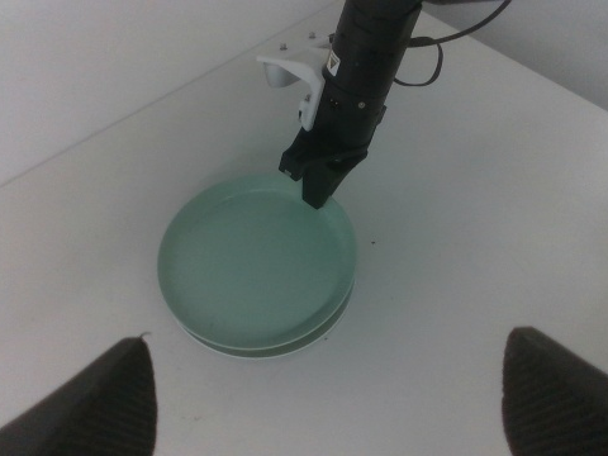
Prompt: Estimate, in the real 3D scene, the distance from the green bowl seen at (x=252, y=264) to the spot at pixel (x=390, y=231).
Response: ~0.150 meters

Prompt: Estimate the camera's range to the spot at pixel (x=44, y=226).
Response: ~0.618 meters

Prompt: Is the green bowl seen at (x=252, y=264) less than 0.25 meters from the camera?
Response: no

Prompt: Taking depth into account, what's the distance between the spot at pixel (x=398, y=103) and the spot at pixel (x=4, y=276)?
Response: ~0.485 meters

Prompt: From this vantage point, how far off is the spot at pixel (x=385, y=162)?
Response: ~0.661 meters

